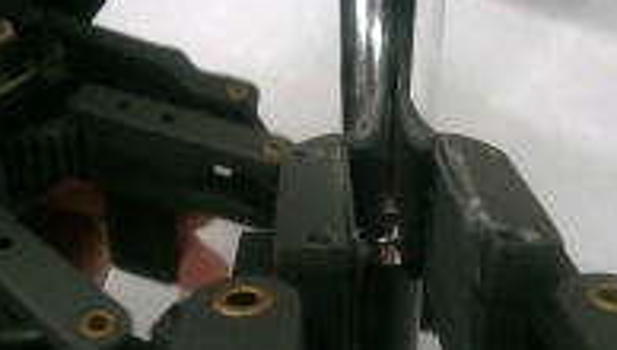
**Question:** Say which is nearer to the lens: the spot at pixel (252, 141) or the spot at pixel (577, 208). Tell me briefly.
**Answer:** Closer: the spot at pixel (252, 141)

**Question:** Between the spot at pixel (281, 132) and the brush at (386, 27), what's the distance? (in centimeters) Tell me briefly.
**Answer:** My estimate is 20.6 cm.

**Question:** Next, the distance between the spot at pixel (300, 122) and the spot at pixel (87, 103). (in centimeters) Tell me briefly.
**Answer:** Approximately 13.8 cm.

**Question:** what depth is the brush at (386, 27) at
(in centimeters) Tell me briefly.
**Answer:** About 8.3 cm.

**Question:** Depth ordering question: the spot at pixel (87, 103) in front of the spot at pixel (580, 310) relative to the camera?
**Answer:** No

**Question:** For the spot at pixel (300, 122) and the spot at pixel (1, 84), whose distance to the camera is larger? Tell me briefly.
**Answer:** The spot at pixel (300, 122) is farther.

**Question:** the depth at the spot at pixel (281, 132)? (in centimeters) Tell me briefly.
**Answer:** Estimated at 28.8 cm.

